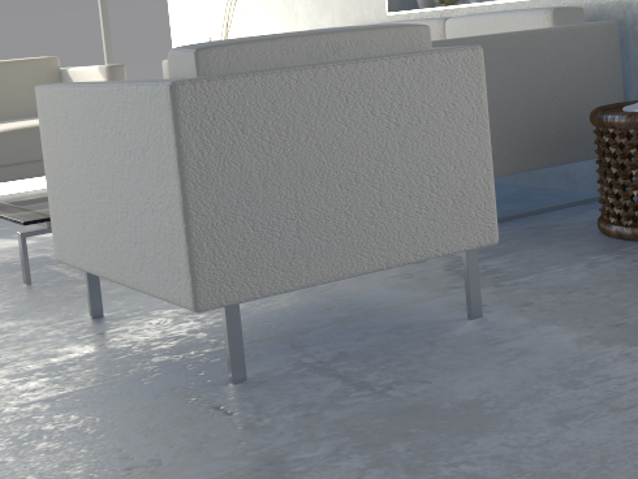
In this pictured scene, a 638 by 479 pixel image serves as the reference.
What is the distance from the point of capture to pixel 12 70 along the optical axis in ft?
17.5

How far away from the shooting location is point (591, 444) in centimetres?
180

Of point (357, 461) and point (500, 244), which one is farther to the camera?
point (500, 244)

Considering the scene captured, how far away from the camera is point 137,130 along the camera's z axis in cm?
227

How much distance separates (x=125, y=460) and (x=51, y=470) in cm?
12

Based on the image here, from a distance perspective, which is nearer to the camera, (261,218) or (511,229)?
(261,218)

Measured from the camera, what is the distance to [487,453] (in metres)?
1.80

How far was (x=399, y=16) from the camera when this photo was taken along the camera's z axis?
483 cm

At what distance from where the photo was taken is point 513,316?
100 inches

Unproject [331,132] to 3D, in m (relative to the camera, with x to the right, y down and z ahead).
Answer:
(0.02, -0.21, 2.29)

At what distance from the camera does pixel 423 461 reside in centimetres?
179

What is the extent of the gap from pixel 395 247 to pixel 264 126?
400 mm

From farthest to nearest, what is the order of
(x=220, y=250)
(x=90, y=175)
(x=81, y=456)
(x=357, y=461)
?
(x=90, y=175)
(x=220, y=250)
(x=81, y=456)
(x=357, y=461)

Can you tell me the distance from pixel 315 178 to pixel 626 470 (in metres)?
0.87

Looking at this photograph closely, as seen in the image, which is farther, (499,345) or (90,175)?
(90,175)

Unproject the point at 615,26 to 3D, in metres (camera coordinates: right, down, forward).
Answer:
(0.97, -0.70, 3.77)

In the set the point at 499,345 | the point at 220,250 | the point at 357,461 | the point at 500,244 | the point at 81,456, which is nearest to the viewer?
the point at 357,461

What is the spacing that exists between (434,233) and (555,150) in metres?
1.35

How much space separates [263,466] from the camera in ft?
5.99

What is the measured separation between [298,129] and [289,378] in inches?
19.0

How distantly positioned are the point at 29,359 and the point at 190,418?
0.64 metres

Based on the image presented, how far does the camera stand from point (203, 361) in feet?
7.97

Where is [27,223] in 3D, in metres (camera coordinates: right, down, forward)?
(-0.85, -0.05, 3.34)
